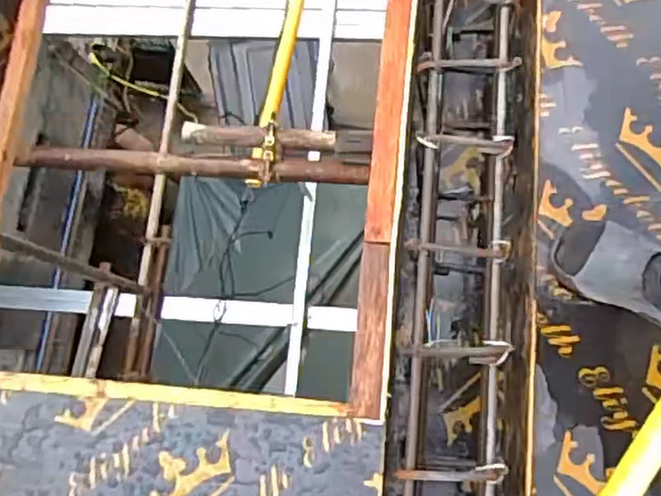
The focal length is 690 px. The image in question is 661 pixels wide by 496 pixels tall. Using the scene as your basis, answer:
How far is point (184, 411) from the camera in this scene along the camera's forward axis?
104.7 cm

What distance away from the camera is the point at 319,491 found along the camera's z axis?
3.254 ft

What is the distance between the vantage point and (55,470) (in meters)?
1.051

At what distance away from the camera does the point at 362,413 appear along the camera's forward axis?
101.3 cm

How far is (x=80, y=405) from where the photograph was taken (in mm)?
1070

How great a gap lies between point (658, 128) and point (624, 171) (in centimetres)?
9.3

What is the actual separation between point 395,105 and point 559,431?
0.549m

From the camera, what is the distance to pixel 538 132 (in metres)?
1.050

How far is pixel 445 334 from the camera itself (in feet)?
4.151

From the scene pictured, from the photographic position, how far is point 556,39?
1079 mm

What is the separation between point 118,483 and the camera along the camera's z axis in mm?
1036

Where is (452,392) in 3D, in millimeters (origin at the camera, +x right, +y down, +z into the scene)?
(226, 259, 1258)

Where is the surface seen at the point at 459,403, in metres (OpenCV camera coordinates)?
(0.239, 0.279, 1.258)

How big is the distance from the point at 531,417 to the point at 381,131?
484 millimetres

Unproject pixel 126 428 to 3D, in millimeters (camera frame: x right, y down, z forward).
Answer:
(-290, 258, 1054)

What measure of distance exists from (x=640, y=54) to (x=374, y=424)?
0.711 meters
